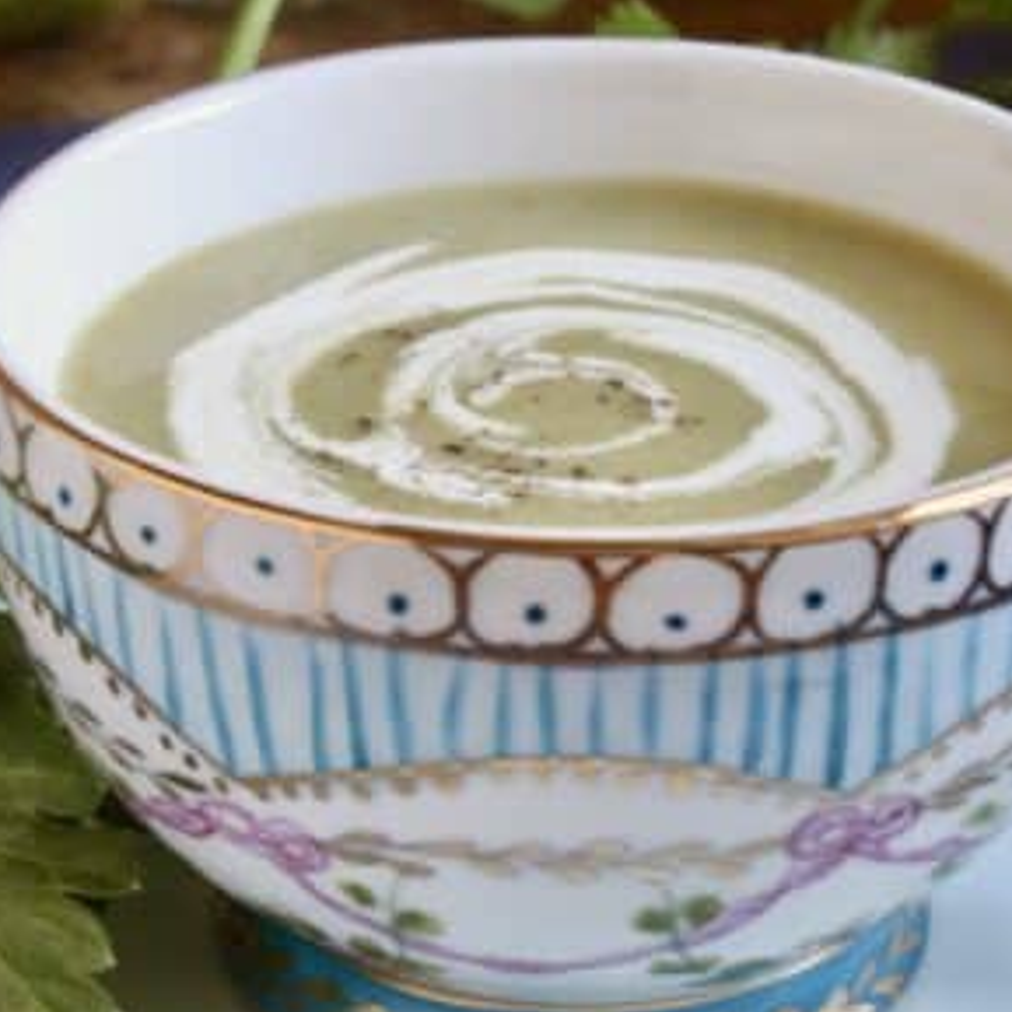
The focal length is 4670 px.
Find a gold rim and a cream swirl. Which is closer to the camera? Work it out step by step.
Gold rim: pixel (583, 548), depth ≈ 34.6 cm
Cream swirl: pixel (562, 393), depth ≈ 40.1 cm
Compare the depths: 34.6 < 40.1
Answer: gold rim
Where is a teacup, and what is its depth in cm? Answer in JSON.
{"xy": [639, 681], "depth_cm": 35.1}
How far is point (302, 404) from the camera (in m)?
0.400
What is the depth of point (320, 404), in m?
0.400
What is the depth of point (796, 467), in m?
0.391
